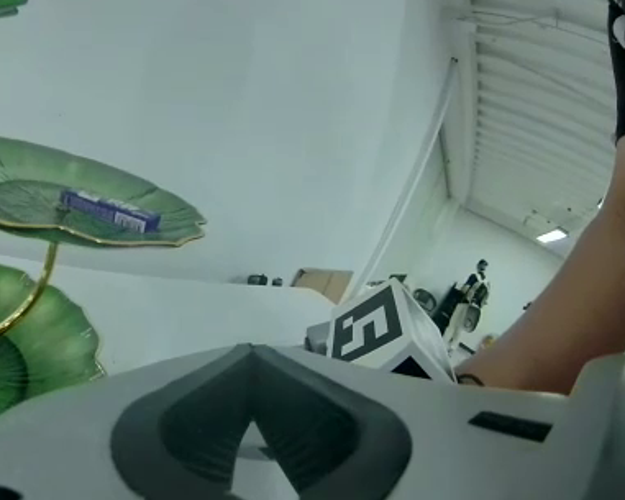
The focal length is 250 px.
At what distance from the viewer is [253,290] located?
53.7 centimetres

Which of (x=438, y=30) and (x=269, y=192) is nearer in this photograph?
(x=269, y=192)

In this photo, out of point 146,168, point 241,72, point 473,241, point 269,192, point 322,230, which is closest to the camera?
point 146,168

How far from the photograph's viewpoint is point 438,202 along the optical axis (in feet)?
12.708

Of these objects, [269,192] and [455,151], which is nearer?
[269,192]

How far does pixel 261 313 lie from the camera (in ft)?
1.538

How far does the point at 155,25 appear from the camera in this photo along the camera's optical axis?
0.264 m

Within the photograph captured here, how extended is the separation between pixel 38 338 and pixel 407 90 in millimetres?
1491

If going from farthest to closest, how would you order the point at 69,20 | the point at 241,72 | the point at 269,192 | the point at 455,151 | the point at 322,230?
1. the point at 455,151
2. the point at 322,230
3. the point at 269,192
4. the point at 241,72
5. the point at 69,20

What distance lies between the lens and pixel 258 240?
29.48 inches

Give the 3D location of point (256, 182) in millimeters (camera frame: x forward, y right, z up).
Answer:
(631, -144, 180)

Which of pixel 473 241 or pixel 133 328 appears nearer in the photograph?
pixel 133 328

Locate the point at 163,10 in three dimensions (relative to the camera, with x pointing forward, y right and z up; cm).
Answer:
(25.8, -23.2, 41.6)

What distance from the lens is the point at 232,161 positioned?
538 millimetres

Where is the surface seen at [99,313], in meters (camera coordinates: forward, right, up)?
(0.231, -0.256, -0.088)

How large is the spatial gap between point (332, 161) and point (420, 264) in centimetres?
464.6

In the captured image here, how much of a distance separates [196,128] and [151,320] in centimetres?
37.9

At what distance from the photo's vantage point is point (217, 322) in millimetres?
370

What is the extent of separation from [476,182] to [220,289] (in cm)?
473.4

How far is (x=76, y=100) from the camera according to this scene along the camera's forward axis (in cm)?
23.3

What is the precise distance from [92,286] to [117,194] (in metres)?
0.185

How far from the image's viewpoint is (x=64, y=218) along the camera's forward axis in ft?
0.362

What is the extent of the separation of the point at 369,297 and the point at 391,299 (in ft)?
0.070
